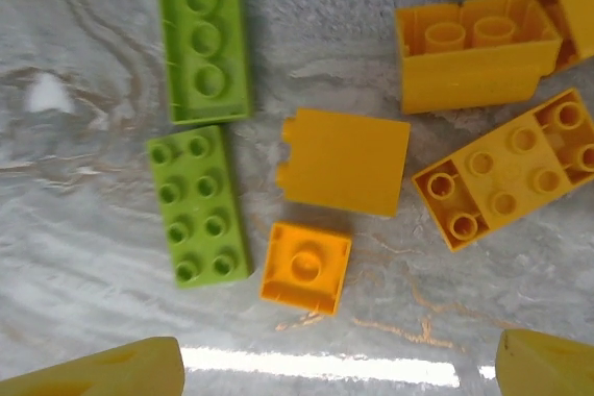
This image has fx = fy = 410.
Q1. Sliding the green brick @ (199, 207) straight sideways in the image until it meets the small orange square brick @ (304, 266), which direction would it travel: left or right?
A1. right

Q2. Would a small leftward step of the gripper, as seen by the wrist camera, shrink its side-to-side gap to the green brick @ (199, 207)?
A2. yes

